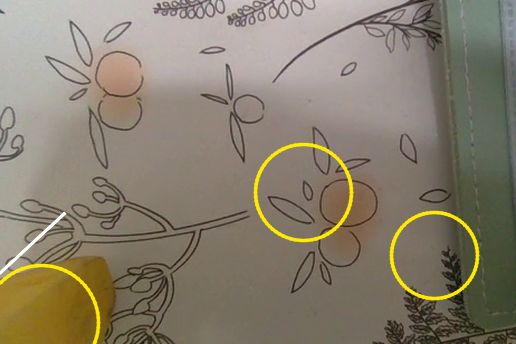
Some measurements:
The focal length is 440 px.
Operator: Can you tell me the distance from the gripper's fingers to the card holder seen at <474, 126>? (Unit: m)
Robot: ~0.045 meters
